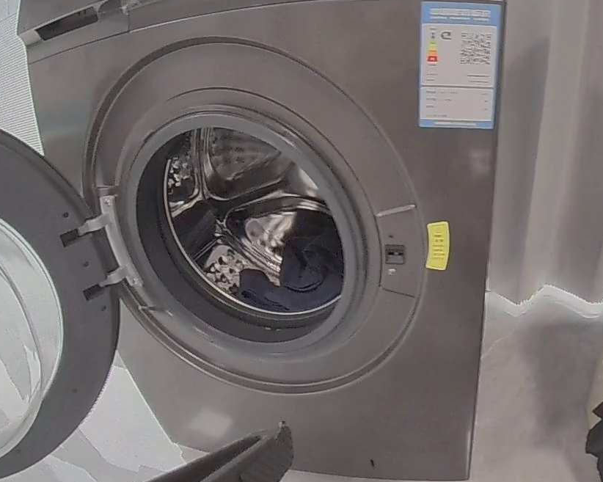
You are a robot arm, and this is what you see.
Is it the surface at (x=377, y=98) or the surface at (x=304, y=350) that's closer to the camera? the surface at (x=377, y=98)
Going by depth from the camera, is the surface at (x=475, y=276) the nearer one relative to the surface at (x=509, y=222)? yes
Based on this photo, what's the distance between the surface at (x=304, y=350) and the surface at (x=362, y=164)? 10.3in
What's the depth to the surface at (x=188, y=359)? 23.4in
